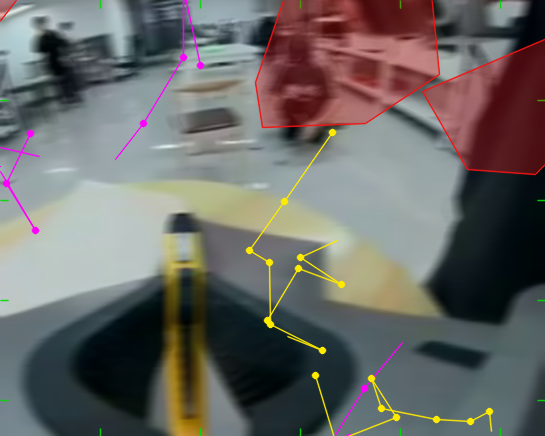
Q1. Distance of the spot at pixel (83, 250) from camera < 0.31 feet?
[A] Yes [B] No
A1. B

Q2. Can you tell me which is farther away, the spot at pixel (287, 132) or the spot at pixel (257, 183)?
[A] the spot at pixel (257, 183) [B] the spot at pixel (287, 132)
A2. B

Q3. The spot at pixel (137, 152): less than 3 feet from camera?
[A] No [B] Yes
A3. A

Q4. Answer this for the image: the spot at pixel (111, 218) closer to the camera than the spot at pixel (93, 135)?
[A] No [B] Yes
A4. B

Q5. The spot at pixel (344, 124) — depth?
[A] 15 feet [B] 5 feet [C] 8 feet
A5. C

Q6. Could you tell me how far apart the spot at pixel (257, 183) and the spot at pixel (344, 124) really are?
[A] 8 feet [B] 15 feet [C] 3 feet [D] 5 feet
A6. D

